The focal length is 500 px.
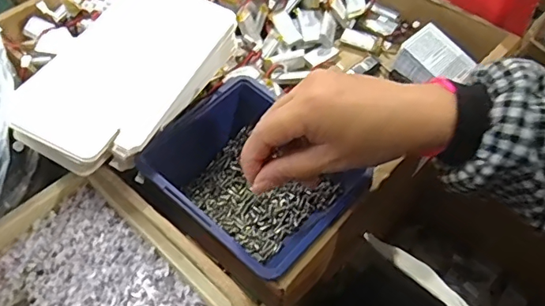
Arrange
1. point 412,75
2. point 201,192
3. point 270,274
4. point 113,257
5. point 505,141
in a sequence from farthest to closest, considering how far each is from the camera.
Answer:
point 412,75 > point 201,192 > point 113,257 > point 270,274 > point 505,141

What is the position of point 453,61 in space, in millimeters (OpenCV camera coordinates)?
(177, -90, 488)

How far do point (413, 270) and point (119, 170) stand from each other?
0.568m

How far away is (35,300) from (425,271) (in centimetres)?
61.1

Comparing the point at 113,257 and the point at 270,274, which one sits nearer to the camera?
the point at 270,274

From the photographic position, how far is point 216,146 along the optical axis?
0.420 metres

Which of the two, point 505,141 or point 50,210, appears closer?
point 505,141

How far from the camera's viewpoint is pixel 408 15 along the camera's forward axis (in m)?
0.544

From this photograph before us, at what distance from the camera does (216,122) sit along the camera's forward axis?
0.416m

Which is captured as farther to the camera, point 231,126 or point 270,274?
point 231,126

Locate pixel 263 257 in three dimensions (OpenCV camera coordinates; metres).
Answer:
(-0.007, 0.078, 0.372)

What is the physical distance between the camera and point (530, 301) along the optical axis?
1056mm

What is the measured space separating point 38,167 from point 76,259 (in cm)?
8.1

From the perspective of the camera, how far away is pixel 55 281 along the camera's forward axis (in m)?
0.357

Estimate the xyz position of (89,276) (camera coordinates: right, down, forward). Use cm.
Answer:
(-13.1, 8.9, 35.7)

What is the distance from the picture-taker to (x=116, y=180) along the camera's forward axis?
1.198 ft

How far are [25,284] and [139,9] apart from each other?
234mm

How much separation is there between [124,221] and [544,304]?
0.991 metres

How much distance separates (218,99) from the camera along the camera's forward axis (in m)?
0.404

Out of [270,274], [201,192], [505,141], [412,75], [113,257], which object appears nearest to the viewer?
[505,141]

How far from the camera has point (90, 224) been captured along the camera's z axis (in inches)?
14.77

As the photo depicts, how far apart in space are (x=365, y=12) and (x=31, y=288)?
41.2 cm

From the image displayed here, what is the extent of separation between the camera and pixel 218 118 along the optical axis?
41.6 cm
